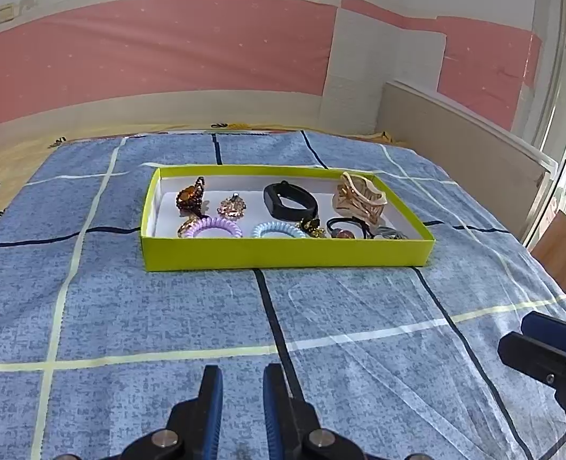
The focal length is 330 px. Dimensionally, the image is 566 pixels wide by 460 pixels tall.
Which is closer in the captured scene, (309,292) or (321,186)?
(309,292)

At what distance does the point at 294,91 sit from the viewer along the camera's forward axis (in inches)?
56.35

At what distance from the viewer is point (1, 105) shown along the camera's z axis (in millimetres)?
1032

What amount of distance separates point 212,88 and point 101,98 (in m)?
0.492

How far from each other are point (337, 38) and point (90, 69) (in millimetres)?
1084

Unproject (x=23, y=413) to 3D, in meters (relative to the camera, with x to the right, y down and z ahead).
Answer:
(-0.156, 0.105, 0.128)

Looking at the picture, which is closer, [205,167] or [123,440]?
[123,440]

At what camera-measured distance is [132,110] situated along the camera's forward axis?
128.6 centimetres

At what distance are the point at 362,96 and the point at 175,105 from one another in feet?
2.859

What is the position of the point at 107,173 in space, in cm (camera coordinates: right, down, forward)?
(-23.7, -8.7, 40.4)

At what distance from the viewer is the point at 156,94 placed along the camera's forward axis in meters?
1.279

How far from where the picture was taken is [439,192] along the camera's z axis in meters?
0.530

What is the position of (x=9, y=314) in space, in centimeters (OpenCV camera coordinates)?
(-21.4, 5.7, 18.5)

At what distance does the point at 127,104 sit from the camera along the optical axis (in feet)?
4.150

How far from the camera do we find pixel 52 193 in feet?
1.136

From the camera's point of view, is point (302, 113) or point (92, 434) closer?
point (92, 434)

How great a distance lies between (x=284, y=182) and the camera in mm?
386

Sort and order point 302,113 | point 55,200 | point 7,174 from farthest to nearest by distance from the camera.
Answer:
1. point 302,113
2. point 7,174
3. point 55,200

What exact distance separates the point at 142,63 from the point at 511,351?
1.486 metres

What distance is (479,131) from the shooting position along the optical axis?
3.101ft

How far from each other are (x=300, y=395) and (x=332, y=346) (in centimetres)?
4.8

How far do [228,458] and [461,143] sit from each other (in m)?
1.212

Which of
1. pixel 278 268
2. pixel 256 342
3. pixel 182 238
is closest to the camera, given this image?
pixel 256 342
